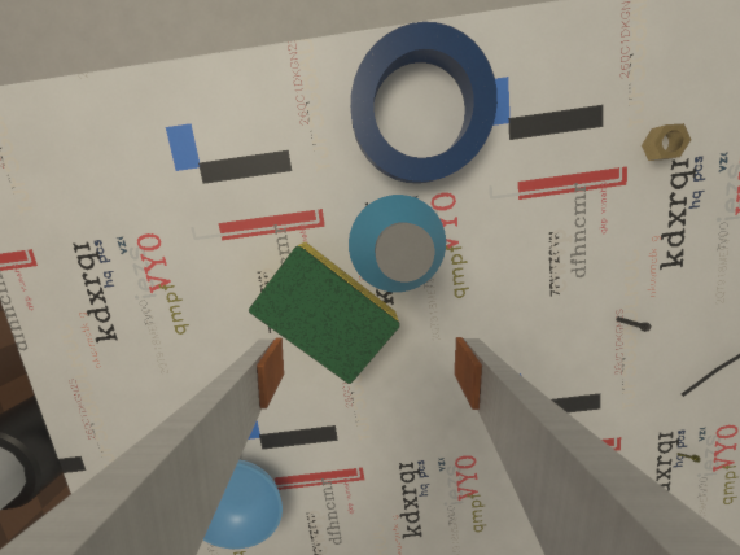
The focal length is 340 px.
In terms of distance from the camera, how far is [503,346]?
326 mm

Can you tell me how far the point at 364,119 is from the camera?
0.261 meters

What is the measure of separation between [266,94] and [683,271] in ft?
1.308

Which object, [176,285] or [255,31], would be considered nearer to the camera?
[176,285]

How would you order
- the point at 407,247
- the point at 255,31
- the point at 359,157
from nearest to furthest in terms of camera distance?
the point at 407,247, the point at 359,157, the point at 255,31

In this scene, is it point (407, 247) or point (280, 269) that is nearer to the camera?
point (407, 247)

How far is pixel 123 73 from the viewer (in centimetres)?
27.2

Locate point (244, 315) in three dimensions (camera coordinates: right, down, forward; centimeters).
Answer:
(-11.8, 3.6, 31.4)

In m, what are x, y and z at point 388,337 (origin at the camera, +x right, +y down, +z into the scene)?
(0.014, 0.050, 0.283)

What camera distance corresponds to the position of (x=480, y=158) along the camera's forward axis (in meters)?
0.292

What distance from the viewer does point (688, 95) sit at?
0.939ft

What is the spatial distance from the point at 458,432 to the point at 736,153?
0.346 metres

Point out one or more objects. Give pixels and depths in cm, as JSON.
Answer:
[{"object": "nut", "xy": [674, 141], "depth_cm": 28.8}, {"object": "sponge", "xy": [325, 313], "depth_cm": 27.7}, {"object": "bolt", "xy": [634, 323], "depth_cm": 31.8}, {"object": "bottle", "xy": [397, 244], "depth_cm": 17.2}, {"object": "bowl", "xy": [246, 510], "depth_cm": 35.1}]

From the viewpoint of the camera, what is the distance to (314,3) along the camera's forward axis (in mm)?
1091

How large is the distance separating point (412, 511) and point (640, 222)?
35.9 centimetres

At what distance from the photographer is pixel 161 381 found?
0.326 m

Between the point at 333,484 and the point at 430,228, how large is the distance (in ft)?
0.980

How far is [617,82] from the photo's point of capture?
0.283 metres
